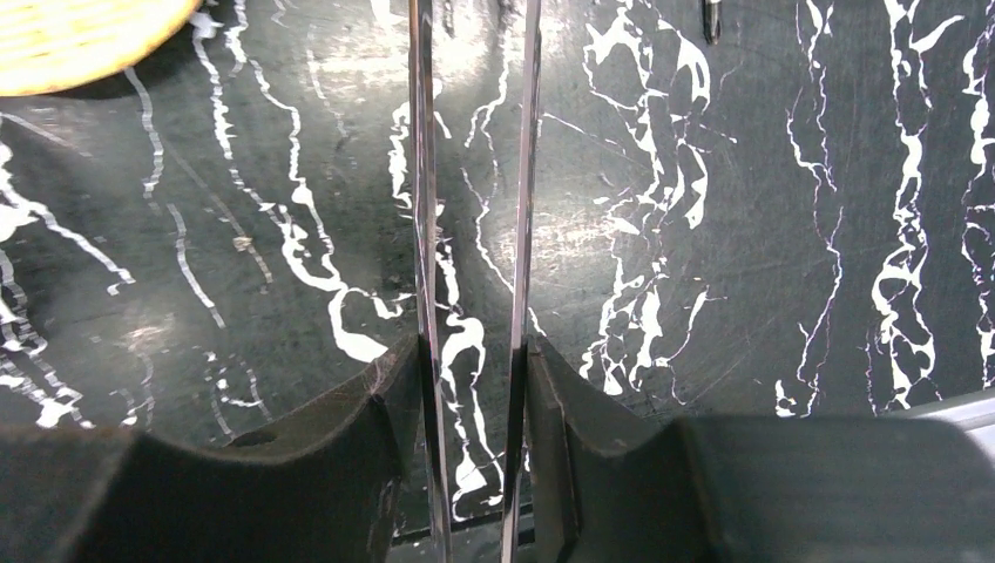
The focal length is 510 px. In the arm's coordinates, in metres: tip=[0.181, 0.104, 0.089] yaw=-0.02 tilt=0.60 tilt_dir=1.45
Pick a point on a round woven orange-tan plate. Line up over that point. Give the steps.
Round woven orange-tan plate: pixel (74, 41)
Going straight down, the gripper lands at: (465, 278)
Offset right in the image ≈ -0.127 m
Offset up in the image ≈ 0.089 m
Image right, in the arm's axes = (cos(yaw), sin(yaw)) = (cos(-0.02), sin(-0.02)) = (1.000, -0.020)
Image up, in the arm's axes = (-sin(yaw), cos(yaw)) = (0.020, 1.000)
Move = offset right * image right + offset up * image up = -0.127 * (1.000, -0.020) + 0.089 * (0.020, 1.000) = (-0.125, 0.092) m
Target = tip + move = (0.181, 0.104) + (-0.125, 0.092) = (0.056, 0.196) m
Length of the move = sqrt((-0.125)^2 + 0.092^2) = 0.155 m
Lined up before moving (within 0.02 m)? 0.155 >= 0.02, so no
